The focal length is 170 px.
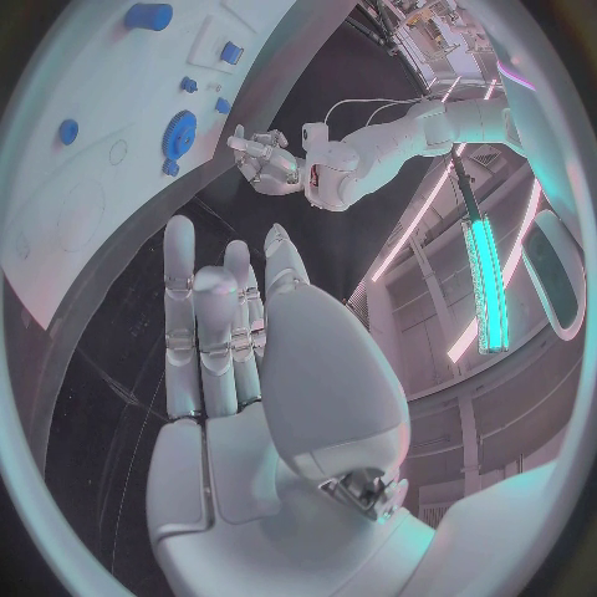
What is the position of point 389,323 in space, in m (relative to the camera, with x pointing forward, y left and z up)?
(2.338, -1.507, -0.326)

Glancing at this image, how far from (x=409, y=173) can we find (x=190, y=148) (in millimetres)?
1482

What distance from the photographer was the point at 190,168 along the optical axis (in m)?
0.257

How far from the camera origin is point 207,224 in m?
0.727

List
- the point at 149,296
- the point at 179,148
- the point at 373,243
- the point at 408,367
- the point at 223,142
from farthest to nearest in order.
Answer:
the point at 408,367
the point at 373,243
the point at 149,296
the point at 223,142
the point at 179,148

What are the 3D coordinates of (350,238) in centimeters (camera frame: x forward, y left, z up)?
(119.2, -43.2, 36.1)

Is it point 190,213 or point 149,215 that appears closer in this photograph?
point 149,215

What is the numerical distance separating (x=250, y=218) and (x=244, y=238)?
9.7 cm

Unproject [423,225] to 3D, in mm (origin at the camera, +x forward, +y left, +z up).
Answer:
(2513, -2491, 1103)

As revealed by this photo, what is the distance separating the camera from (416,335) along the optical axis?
2300 mm

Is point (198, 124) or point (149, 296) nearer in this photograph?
point (198, 124)

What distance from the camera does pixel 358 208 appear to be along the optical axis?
1087mm

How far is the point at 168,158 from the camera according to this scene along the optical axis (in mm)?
172

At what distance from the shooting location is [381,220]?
1.164 metres

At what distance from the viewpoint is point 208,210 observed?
2.350 ft

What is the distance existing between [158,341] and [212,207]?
56.5cm

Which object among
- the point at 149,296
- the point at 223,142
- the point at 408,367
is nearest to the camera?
the point at 223,142

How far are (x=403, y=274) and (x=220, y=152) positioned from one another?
3199 mm

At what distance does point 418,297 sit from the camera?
2.375m

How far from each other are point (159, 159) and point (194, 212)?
612 millimetres

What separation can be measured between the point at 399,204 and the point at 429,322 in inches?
77.00

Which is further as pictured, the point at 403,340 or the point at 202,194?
the point at 403,340

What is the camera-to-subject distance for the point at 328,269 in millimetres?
1276
